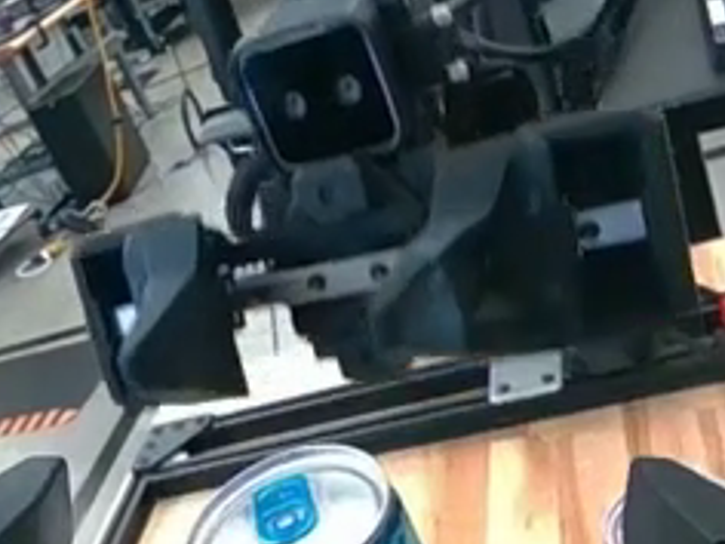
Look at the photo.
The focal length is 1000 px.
Prompt: Determine the distance from the spot at pixel (462, 484) to the spot at pixel (78, 189). Report lengths in centimetres. Answer in JSON.
Response: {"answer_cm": 399.3}

Prompt: how far is it the spot at pixel (90, 170) to the spot at pixel (658, 50)
Report lengths in centimetres. Answer in JSON.
Response: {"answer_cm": 368.3}

Prompt: depth of the spot at pixel (658, 50)
Report lengths in centimetres. Answer in JSON.
Response: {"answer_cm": 100.4}

Prompt: How distant is the spot at pixel (643, 145) from the spot at pixel (443, 391) (centimetres)? Answer in JSON.
Response: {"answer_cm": 49.8}

